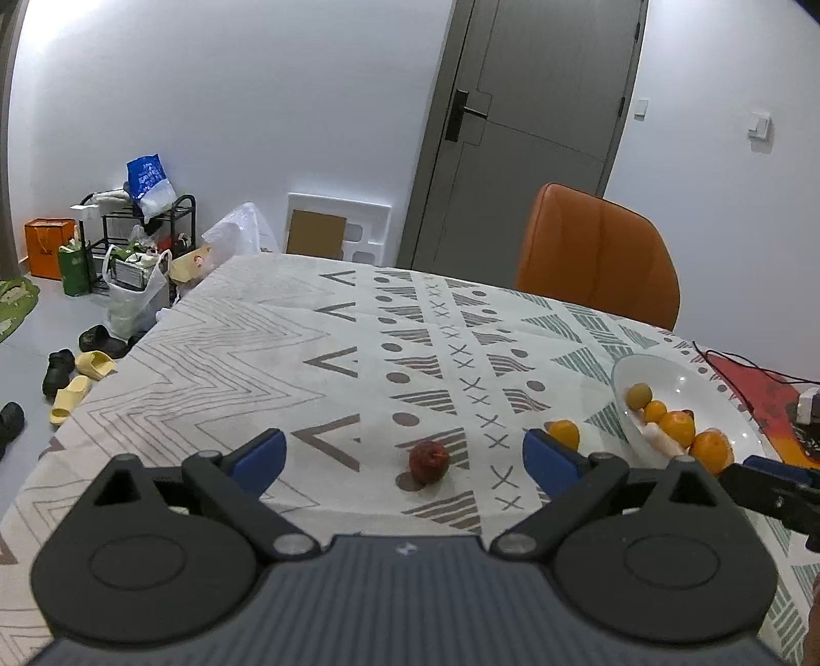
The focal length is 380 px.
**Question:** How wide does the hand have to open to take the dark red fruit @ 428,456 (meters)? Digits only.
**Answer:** 0.024

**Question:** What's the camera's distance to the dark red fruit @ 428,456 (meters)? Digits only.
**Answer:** 0.217

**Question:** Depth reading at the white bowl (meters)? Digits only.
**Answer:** 0.342

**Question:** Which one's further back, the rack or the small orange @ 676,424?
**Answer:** rack

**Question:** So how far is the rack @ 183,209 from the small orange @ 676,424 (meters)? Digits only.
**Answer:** 1.876

